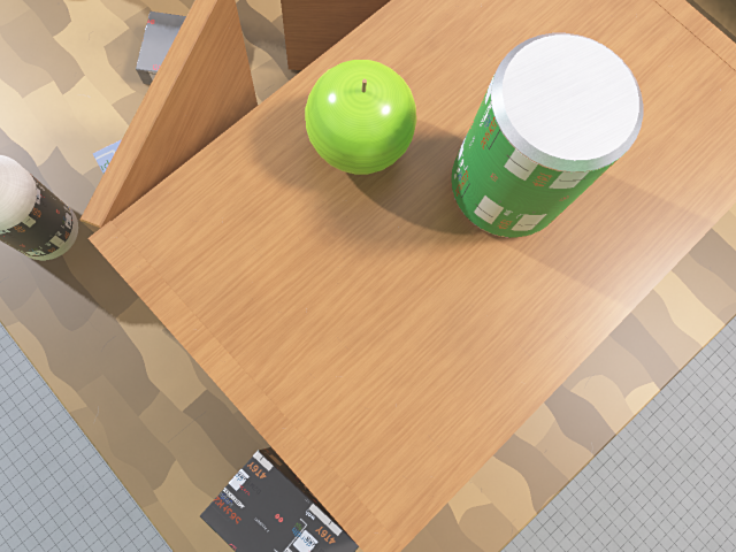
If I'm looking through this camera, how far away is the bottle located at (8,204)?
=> Looking through the camera, the bottle located at (8,204) is about 20.5 in away.
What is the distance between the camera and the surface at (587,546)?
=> The camera sees the surface at (587,546) at a depth of 51.1 in.
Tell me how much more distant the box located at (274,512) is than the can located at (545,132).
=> From the viewpoint, the box located at (274,512) is farther than the can located at (545,132) by approximately 5.9 in.
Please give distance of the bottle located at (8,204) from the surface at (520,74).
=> Measured point to point, the bottle located at (8,204) and the surface at (520,74) are 17.2 in apart.
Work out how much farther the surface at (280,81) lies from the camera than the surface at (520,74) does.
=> The depth of the surface at (280,81) exceeds that of the surface at (520,74) by 15.6 in.
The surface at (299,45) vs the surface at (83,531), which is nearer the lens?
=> When the surface at (299,45) and the surface at (83,531) are compared by distance to the camera, the closer is the surface at (299,45).
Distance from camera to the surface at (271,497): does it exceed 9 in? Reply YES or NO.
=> YES.
